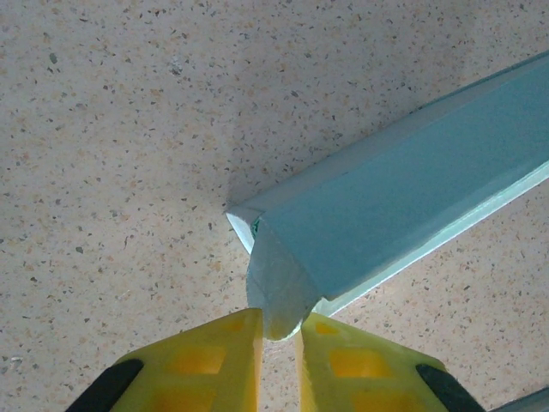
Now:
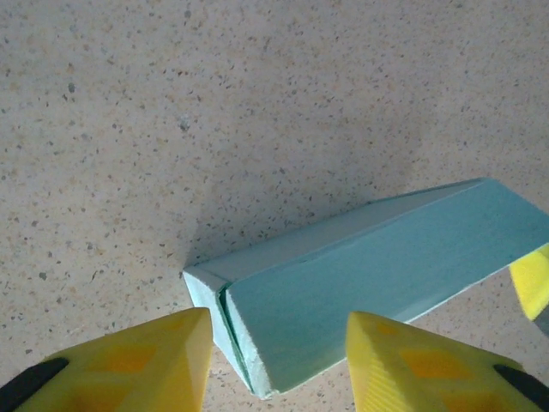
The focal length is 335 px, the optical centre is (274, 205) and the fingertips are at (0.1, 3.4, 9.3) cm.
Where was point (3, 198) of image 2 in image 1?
[24, 183]
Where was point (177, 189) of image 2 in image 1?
[186, 138]
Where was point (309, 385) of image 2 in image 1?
[373, 317]
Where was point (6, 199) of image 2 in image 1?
[26, 184]
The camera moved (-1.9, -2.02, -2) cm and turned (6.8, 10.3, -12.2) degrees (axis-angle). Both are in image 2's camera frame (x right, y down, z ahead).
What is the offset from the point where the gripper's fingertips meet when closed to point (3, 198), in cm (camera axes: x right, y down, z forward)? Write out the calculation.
Match in image 1: (24, 183)
Lens distortion: small
Without the rotation = (24, 183) rotated by (-6.8, -10.3, 12.2) degrees = (-73, 154)
Parallax in x = -73 - 3 = -76 px
Pixels from centre = -73 - 274 = -347 px
Depth = (focal length * move right - pixels from centre * move ahead) / parallax = (335 * (-1.9) - (-347) * (-2)) / (-76) = (-636.5 - 694) / (-76) = -1330.5 / (-76) = 17.5 cm
Right of the camera = (x - centre x) * depth / focal length = (3 - 274) * 17.5 / 335 = -14.2 cm
Down from the camera = (y - centre y) * depth / focal length = (198 - 205) * 17.5 / 335 = -0.4 cm
From the fingertips = (right, down, depth) - fingertips = (-14.2, -0.4, 17.5) - (0.1, 3.4, 9.3) = (-14.3, -3.8, 8.2) cm
Would closing now pinch that exact spot? no
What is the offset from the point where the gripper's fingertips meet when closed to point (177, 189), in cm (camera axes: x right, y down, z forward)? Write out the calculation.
Match in image 1: (186, 138)
Lens distortion: small
Without the rotation = (186, 138) rotated by (-6.8, -10.3, 12.2) degrees = (134, 151)
Parallax in x = 134 - 177 = -43 px
Pixels from centre = 134 - 274 = -140 px
Depth = (focal length * move right - pixels from centre * move ahead) / parallax = (335 * (-1.9) - (-140) * (-2)) / (-43) = (-636.5 - 280) / (-43) = -916.5 / (-43) = 21.3 cm
Right of the camera = (x - centre x) * depth / focal length = (177 - 274) * 21.3 / 335 = -6.2 cm
Down from the camera = (y - centre y) * depth / focal length = (189 - 205) * 21.3 / 335 = -1.0 cm
From the fingertips = (right, down, depth) - fingertips = (-6.2, -1.0, 21.3) - (0.1, 3.4, 9.3) = (-6.3, -4.4, 12.0) cm
Would closing now pinch that exact spot? no
